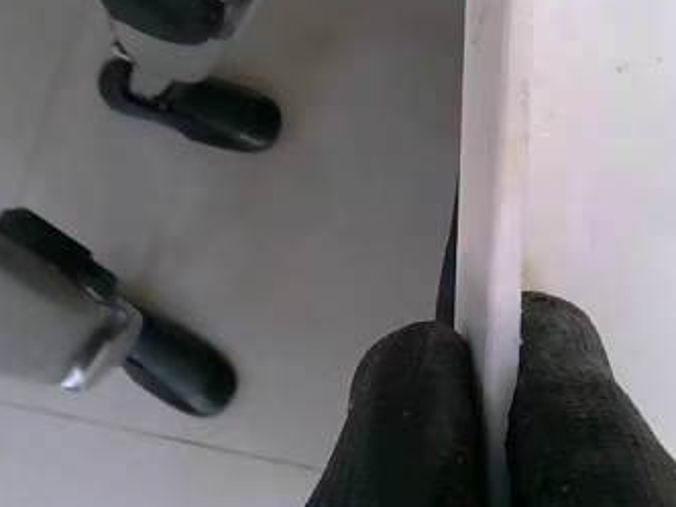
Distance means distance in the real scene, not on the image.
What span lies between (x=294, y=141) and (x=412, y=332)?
0.71 metres

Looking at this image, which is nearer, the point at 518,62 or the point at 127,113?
the point at 518,62

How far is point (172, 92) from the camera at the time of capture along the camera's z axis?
0.74 metres

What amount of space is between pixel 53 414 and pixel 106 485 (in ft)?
0.25

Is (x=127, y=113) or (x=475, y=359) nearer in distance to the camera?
(x=475, y=359)

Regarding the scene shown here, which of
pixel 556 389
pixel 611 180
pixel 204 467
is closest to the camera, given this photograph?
pixel 556 389

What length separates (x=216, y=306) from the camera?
0.75m

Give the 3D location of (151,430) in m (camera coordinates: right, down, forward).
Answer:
(-0.158, 0.152, 0.725)

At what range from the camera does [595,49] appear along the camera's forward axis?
16.9 cm

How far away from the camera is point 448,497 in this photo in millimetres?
63

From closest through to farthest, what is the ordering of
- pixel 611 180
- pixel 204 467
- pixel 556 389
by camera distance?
pixel 556 389
pixel 611 180
pixel 204 467

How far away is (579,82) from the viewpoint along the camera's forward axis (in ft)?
0.55

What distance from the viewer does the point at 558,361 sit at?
0.08 meters

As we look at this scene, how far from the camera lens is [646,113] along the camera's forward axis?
0.557 feet

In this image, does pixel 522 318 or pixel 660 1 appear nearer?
pixel 522 318

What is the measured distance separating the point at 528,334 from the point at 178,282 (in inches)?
27.17

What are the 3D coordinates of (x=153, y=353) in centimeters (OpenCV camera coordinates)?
(-15.0, 8.2, 69.7)

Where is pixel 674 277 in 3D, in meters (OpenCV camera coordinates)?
(0.068, 0.005, 0.163)

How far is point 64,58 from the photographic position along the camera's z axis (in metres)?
0.80

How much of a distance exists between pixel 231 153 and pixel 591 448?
0.73 m

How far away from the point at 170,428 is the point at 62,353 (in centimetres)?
37.6

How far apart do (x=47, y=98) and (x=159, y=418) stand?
313 mm

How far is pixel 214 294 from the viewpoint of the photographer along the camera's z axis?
749 mm
